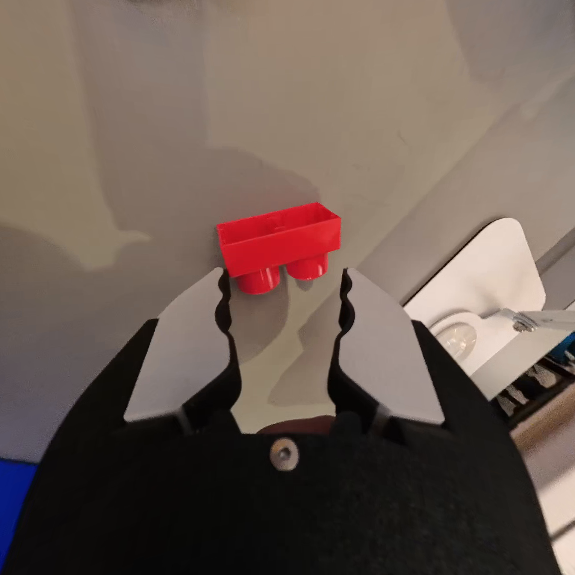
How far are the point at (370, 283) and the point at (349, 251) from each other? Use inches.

2.7 inches

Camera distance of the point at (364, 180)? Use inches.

6.1 inches

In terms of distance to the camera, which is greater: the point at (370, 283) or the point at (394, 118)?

The point at (394, 118)

